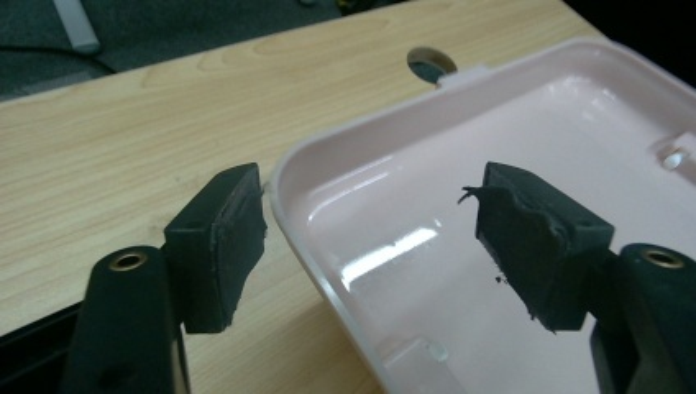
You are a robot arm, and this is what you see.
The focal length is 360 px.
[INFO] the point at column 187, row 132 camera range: 24 centimeters.
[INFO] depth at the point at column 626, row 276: 6 centimeters.
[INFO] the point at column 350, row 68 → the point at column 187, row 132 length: 14 centimeters.
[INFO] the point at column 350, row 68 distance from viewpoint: 30 centimeters.
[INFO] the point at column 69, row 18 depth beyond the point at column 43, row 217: 88 centimeters.
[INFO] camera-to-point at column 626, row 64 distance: 19 centimeters.
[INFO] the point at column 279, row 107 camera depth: 27 centimeters.
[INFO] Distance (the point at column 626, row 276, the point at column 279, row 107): 24 centimeters.
